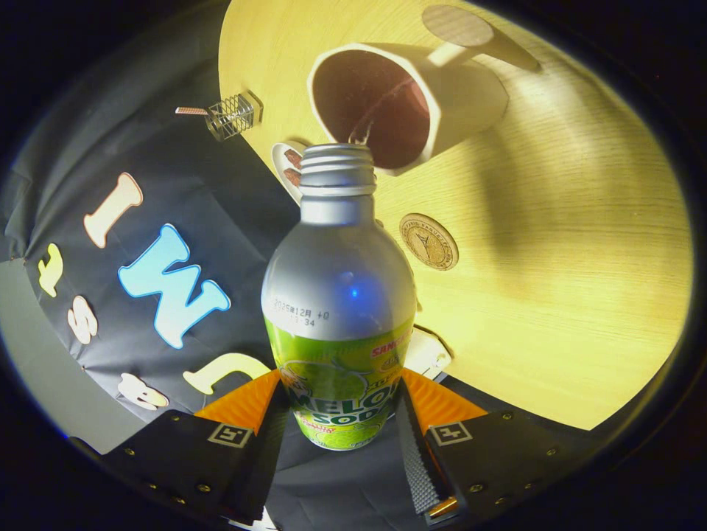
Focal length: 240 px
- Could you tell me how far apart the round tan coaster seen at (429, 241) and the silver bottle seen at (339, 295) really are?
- 28.7 centimeters
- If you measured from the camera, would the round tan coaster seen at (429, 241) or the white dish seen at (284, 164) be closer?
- the round tan coaster
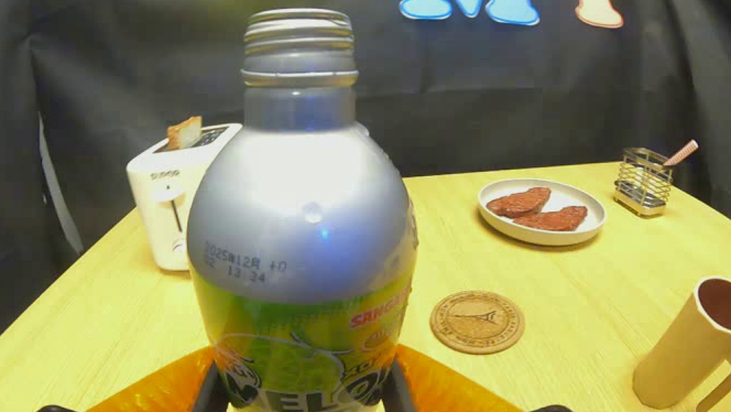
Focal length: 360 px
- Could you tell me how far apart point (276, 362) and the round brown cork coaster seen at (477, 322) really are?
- 25.2 centimeters
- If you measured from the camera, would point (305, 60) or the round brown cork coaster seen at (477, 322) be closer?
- point (305, 60)
